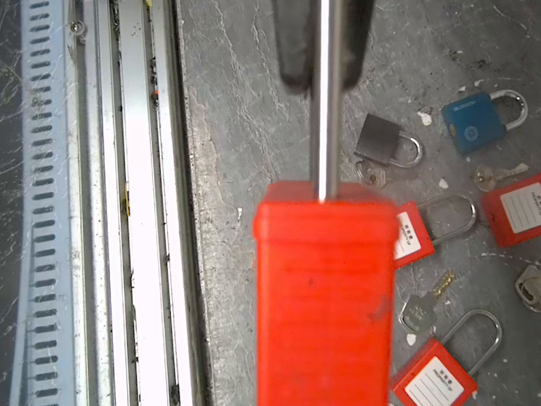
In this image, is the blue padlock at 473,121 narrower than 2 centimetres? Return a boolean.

false

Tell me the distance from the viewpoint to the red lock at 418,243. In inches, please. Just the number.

11.1

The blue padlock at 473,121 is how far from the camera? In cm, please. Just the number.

30.2

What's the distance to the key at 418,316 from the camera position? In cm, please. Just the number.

29.2

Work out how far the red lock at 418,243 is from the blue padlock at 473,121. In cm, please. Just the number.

9.9

